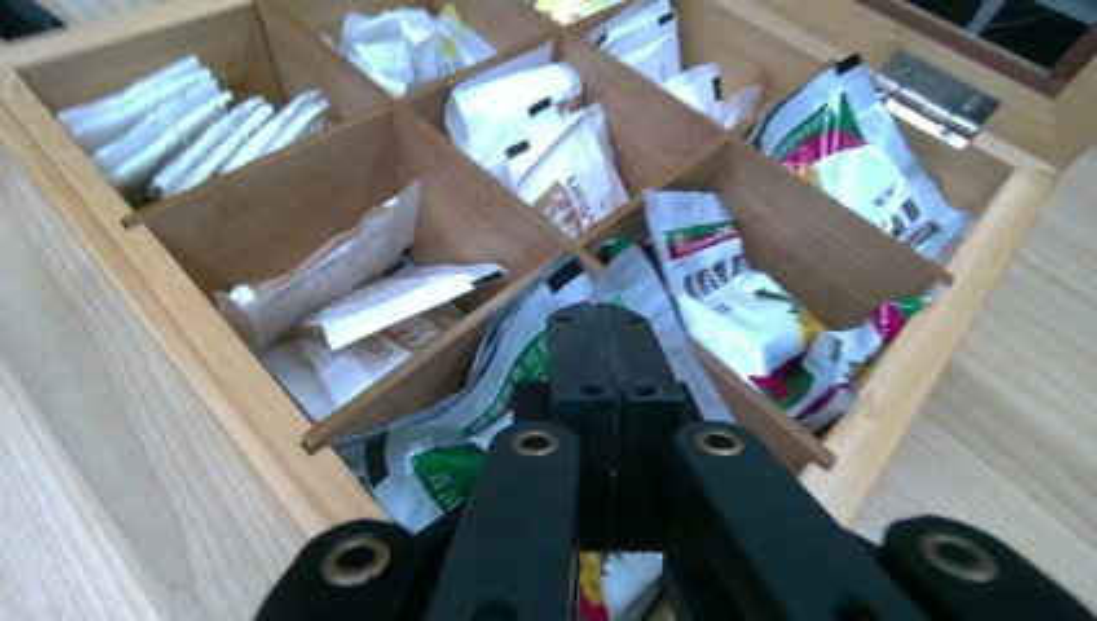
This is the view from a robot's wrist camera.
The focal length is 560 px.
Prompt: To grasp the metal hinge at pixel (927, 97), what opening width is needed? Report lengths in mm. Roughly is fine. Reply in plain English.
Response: 20 millimeters or so.

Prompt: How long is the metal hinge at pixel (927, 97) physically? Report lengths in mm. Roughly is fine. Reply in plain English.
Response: Around 37 millimeters long.

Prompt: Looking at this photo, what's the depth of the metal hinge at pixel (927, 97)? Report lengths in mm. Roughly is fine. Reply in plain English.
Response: Depth: 194 millimeters.

